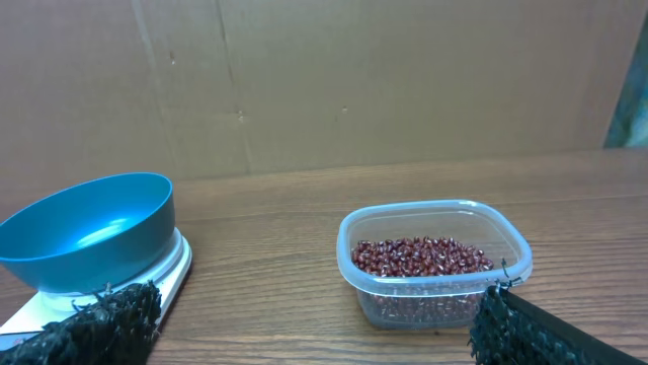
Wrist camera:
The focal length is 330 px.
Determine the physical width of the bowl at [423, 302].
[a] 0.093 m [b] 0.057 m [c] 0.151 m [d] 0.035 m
c
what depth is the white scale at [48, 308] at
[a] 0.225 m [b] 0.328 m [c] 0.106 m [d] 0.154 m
b
